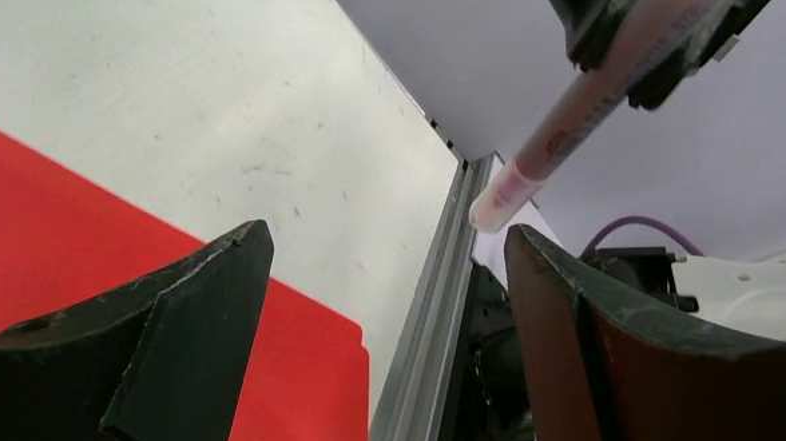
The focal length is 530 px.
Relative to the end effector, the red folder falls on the left.
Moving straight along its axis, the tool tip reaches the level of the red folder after 2.4 centimetres.
